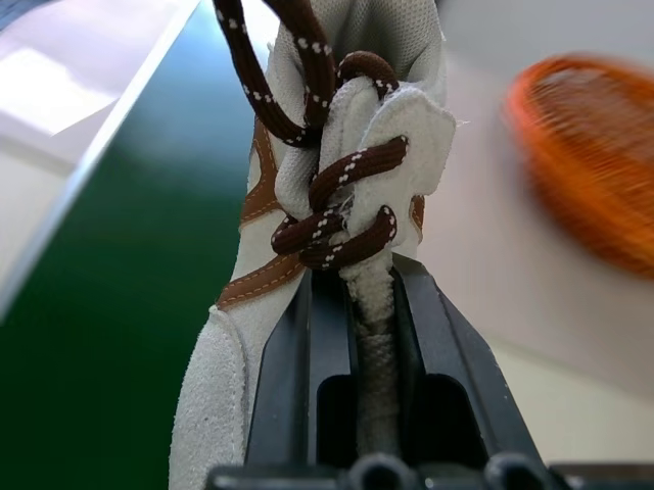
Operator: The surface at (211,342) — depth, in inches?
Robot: 3.7 inches
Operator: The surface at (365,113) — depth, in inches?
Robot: 3.1 inches
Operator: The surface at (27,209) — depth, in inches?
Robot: 7.3 inches
